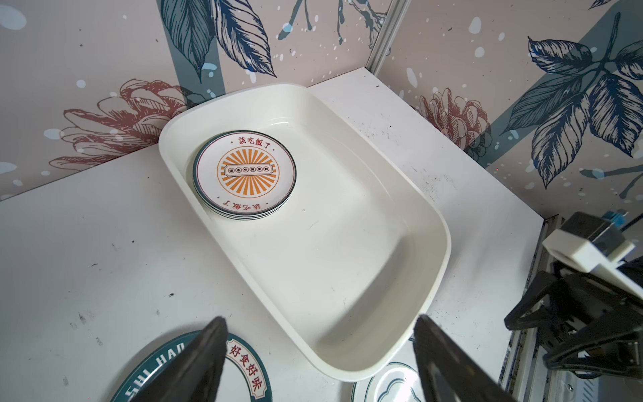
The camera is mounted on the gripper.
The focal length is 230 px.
- In the direction the fingers point, how far is the plate at (244, 384) ahead of the jaws?
- ~10.1 centimetres
- Given the wrist camera frame, should the end effector be moved up or down to point directly at the plate at (244, 384)?
- down
- The plate at (244, 384) on the left side of the tool? Yes or no?
- yes
